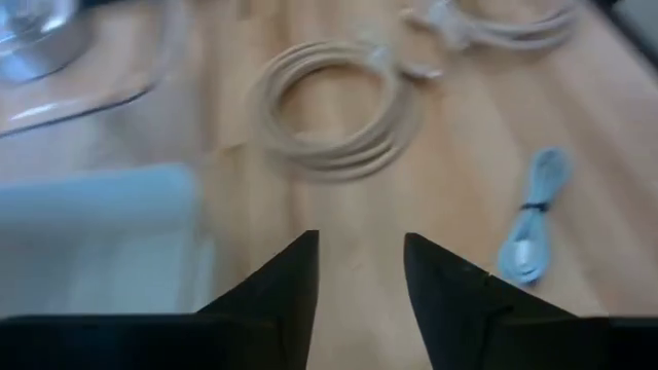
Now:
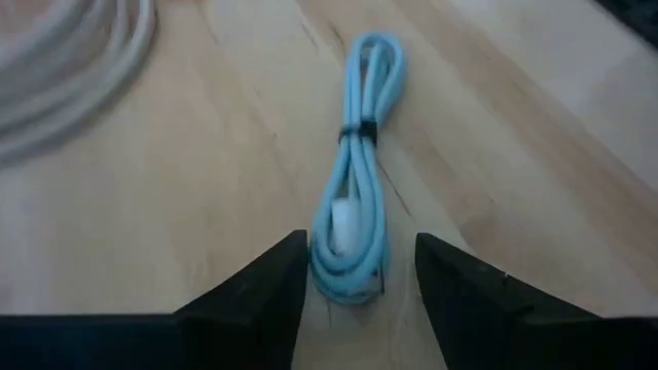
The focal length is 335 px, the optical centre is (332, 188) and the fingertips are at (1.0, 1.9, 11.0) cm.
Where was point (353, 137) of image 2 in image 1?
[532, 210]
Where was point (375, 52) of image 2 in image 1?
[548, 162]
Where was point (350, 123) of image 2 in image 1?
[530, 202]
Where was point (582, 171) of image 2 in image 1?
out of view
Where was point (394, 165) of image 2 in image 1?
[550, 231]
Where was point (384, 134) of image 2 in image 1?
[547, 211]
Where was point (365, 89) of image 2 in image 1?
[541, 183]
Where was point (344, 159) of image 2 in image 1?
[525, 223]
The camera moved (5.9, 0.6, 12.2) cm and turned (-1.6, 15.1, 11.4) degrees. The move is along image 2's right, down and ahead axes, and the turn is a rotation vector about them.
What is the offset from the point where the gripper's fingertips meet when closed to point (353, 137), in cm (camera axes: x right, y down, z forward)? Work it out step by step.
Match in image 1: (532, 210)
Lens distortion: too large to triangulate
Estimated depth ≈ 11.0 cm
Right of the camera = (x - centre x) · depth / focal length = (353 - 332) · 11.0 / 335 = 0.7 cm
Down from the camera = (y - centre y) · depth / focal length = (137 - 188) · 11.0 / 335 = -1.7 cm
From the fingertips = (right, down, depth) - fingertips = (0.7, -1.7, 11.0) - (1.0, 1.9, 11.0) = (-0.3, -3.6, 0.0) cm
Between the fingers? no
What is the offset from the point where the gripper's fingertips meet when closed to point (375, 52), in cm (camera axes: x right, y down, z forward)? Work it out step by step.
Match in image 1: (548, 162)
Lens distortion: small
Corrected for the turn = (548, 162) rotated by (1.6, -15.1, -11.4) degrees = (431, 127)
Parallax in y = 127 - 52 = 75 px
Pixels from centre = 127 - 188 = -61 px
Depth = (focal length · move down - pixels from centre · move ahead) / parallax = (335 · 0.6 - (-61) · 12.2) / 75 = (201 - (-744.2)) / 75 = 945.2 / 75 = 12.6 cm
Right of the camera = (x - centre x) · depth / focal length = (375 - 332) · 12.6 / 335 = 1.6 cm
Down from the camera = (y - centre y) · depth / focal length = (52 - 188) · 12.6 / 335 = -5.1 cm
From the fingertips = (right, down, depth) - fingertips = (1.6, -5.1, 12.6) - (1.0, 1.9, 11.0) = (0.6, -7.0, 1.6) cm
Between the fingers? no
